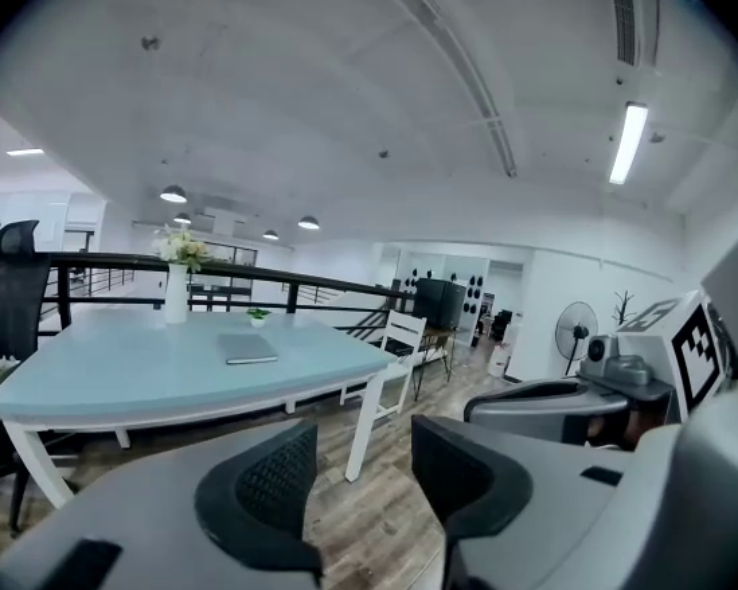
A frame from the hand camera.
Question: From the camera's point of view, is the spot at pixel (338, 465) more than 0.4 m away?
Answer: yes

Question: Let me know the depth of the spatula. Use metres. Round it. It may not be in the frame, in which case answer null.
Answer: null

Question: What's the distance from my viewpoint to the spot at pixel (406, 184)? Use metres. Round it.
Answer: approx. 4.3 m

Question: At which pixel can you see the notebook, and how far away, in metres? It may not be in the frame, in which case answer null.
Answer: (248, 356), 0.5 m

